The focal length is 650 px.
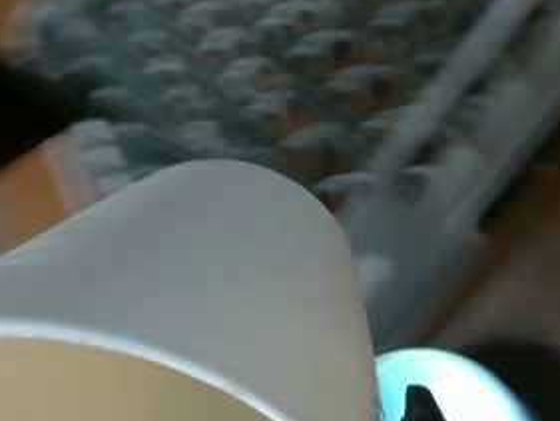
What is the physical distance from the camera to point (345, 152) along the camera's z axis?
0.43m

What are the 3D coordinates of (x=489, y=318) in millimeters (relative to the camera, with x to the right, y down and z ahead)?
(111, 57, 330)

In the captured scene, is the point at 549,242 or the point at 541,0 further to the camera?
the point at 549,242

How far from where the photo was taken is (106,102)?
24.37 inches

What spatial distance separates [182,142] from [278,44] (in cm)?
11.8

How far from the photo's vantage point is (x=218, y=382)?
6.7 centimetres

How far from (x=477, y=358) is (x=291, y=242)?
25.3cm

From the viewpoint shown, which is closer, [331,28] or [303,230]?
[303,230]

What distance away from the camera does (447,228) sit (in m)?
0.32

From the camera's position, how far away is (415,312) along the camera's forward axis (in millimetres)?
352

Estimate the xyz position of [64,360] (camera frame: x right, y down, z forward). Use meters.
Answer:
(-0.040, 0.028, 0.129)

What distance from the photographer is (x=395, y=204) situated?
0.30m

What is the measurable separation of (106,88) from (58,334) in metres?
0.58

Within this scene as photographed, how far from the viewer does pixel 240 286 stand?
0.09 meters

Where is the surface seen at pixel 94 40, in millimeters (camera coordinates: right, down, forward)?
(-171, -160, 638)

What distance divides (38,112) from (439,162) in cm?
16.8

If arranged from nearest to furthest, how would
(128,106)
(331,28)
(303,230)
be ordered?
(303,230) < (331,28) < (128,106)

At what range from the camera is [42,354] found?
12.6 centimetres

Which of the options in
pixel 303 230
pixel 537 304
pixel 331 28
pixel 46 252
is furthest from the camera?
pixel 331 28

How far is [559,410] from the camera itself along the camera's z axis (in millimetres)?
292

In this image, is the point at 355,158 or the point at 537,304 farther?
the point at 355,158

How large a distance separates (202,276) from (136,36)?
0.58 meters

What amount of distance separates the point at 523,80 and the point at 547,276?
0.10 meters
